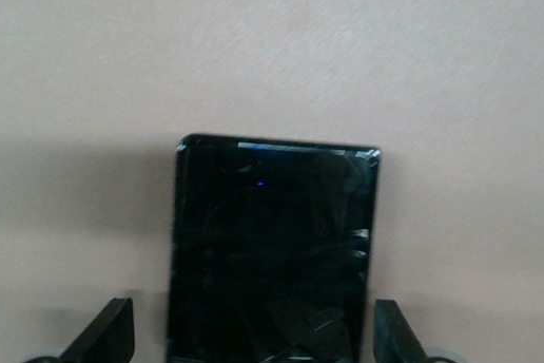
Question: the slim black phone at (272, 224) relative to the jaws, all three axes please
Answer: 8 mm right; 40 mm up; 19 mm back

